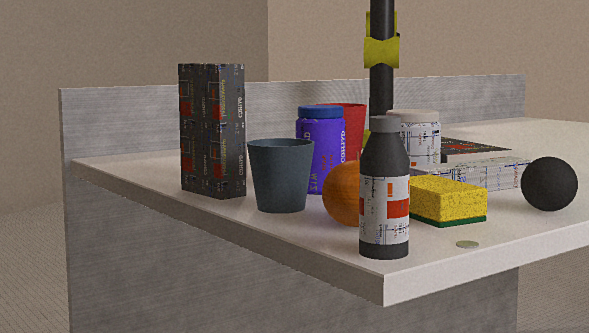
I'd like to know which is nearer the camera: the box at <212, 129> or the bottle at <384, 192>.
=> The bottle
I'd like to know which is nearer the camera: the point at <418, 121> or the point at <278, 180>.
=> The point at <278, 180>
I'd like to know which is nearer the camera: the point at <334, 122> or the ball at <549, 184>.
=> The ball at <549, 184>
